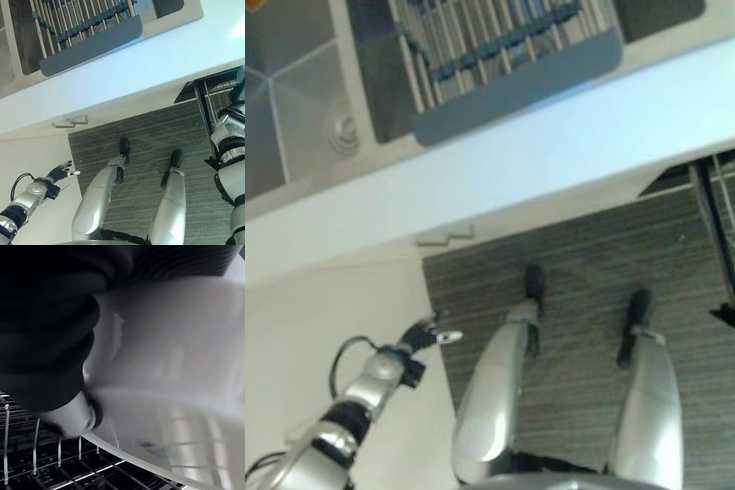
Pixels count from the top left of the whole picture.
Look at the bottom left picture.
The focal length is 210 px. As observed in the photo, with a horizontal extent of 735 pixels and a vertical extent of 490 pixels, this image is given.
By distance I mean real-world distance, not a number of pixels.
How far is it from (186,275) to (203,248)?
13 mm

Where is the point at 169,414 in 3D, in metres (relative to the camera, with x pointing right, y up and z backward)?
(0.023, -0.023, -0.099)

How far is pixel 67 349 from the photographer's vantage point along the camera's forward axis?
0.214ft

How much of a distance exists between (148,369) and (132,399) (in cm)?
1.7

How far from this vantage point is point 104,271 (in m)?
0.07

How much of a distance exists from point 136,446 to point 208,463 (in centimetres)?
5.0

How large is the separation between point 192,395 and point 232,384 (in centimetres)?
1.6

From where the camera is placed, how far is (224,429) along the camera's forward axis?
0.09 metres

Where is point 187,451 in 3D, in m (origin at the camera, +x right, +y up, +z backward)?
(0.040, -0.052, -0.126)

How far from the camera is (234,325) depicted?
0.271 ft

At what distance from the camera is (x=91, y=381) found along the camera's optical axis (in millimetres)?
96

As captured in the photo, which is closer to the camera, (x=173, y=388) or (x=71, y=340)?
(x=71, y=340)

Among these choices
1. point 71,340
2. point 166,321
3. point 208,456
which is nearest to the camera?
point 71,340

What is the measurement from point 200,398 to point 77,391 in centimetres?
5.1

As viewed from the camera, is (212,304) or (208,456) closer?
(212,304)

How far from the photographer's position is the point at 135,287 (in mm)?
94

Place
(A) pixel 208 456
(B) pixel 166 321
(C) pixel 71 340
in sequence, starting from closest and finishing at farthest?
(C) pixel 71 340 < (B) pixel 166 321 < (A) pixel 208 456

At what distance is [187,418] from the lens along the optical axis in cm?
9.7

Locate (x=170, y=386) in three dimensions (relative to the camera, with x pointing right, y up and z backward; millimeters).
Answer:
(21, -8, -89)

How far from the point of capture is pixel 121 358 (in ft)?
0.30

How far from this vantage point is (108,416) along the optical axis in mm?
119

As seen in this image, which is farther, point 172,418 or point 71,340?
point 172,418
